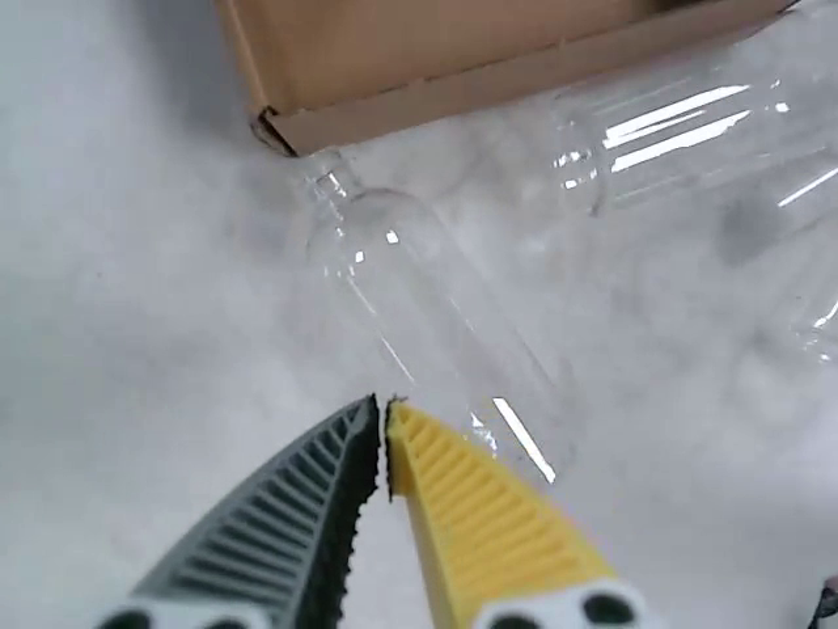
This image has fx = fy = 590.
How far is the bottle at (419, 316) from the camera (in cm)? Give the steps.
Actual size ≈ 12.5 cm
Opposite edges: (313, 195), (558, 473)
Apparent size = √((558 - 313)² + (473 - 195)²) = 371 px
Depth = focal length × actual size / apparent size = 590 × 12.5 / 371 = 19.9 cm
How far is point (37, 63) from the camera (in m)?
0.19
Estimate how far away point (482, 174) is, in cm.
19.6
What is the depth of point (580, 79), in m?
0.19
